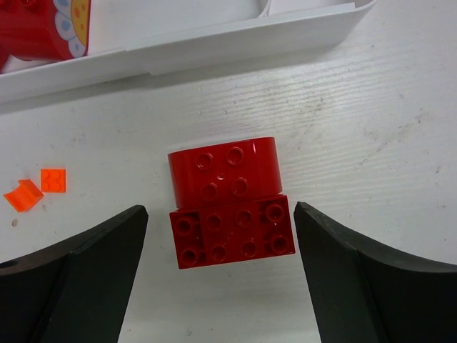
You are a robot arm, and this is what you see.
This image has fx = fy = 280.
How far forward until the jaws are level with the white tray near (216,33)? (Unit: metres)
0.061 m
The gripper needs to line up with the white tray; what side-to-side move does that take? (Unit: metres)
Left: 0.001 m
